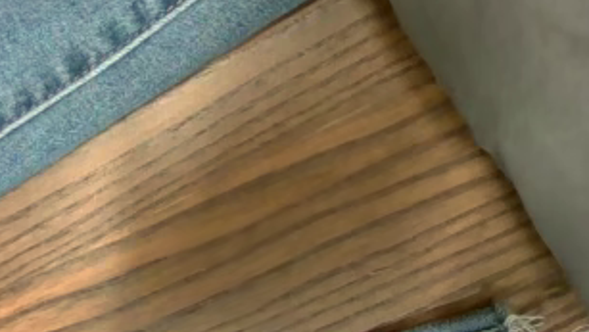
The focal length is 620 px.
[INFO] farther target (the surface at (x=265, y=327), the surface at (x=503, y=116)): the surface at (x=265, y=327)
[INFO] the surface at (x=106, y=10) distance from lens: 181 mm
[INFO] lens-to-surface at (x=190, y=284) distance: 193 mm
[INFO] the surface at (x=142, y=212) depth estimate: 189 mm
[INFO] the surface at (x=513, y=121) depth (from camera): 153 mm
[INFO] the surface at (x=131, y=102) depth value: 185 mm
